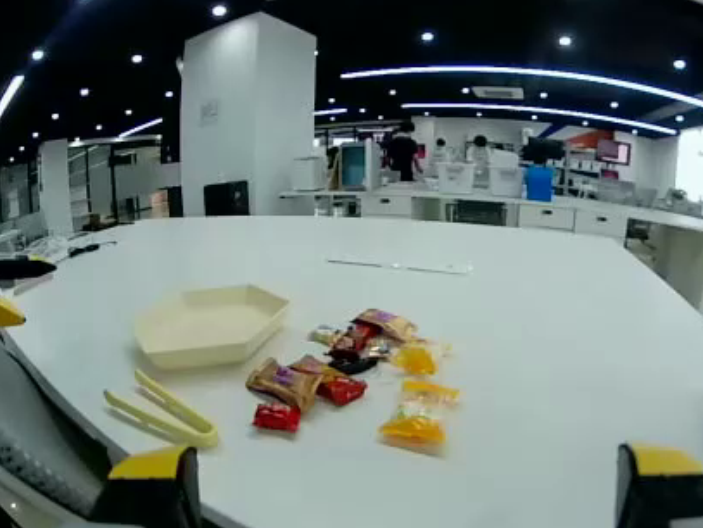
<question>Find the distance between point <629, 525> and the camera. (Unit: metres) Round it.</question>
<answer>About 0.05 metres</answer>
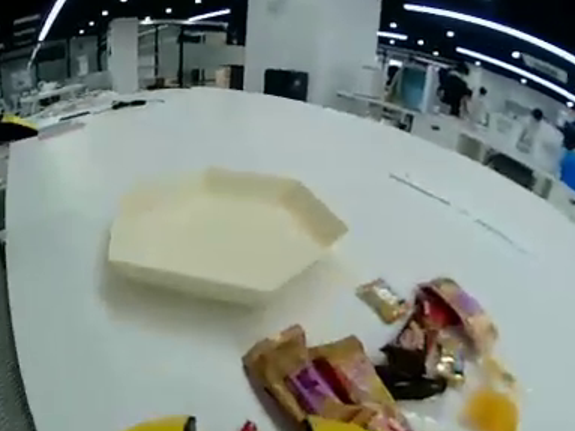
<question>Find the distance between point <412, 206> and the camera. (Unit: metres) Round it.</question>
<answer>About 0.44 metres</answer>
